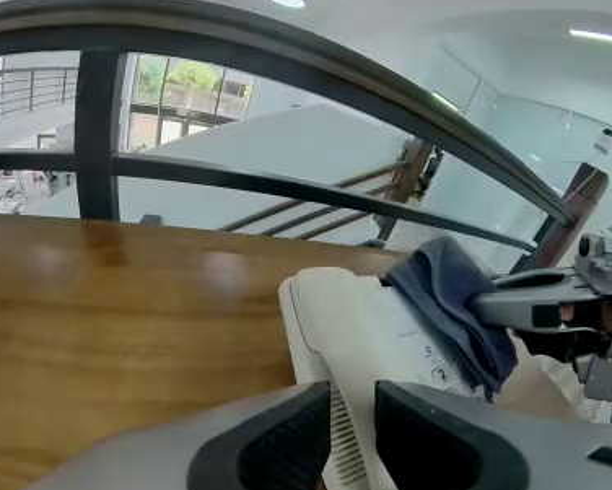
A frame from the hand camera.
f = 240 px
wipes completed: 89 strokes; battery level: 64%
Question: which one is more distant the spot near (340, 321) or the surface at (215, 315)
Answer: surface at (215, 315)

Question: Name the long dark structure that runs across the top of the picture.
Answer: A metal railing.

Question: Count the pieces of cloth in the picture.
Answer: There is one piece of cloth.

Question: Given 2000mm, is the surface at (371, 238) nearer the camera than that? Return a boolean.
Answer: False

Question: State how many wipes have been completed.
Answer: 89 strokes

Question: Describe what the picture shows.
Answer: A robot gripper holds a dark blue cloth against a white plastic appliance on a brown wooden surface, with a dark railing and a bright indoor space behind it.

